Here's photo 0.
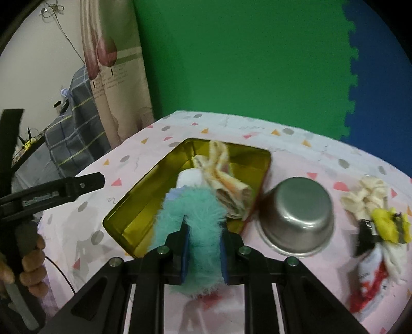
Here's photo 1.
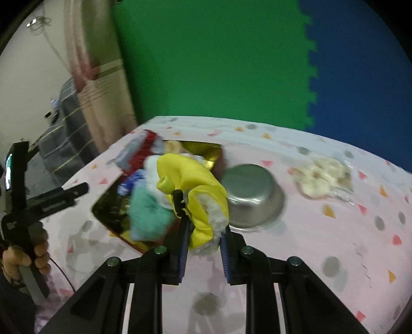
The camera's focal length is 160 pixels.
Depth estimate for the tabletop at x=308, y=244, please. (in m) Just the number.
0.175

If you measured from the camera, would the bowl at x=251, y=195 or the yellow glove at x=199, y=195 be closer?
yellow glove

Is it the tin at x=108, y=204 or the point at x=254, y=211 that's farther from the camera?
tin at x=108, y=204

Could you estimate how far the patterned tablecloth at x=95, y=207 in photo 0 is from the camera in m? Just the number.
0.279

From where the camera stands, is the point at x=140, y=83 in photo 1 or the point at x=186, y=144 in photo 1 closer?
point at x=186, y=144 in photo 1

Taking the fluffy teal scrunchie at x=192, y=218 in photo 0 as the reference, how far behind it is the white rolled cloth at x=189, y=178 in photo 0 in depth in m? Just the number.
0.140

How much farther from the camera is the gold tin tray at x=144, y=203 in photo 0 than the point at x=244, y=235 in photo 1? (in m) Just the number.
0.046

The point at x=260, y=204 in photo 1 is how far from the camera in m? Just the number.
0.207

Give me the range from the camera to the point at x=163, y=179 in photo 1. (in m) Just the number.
0.125

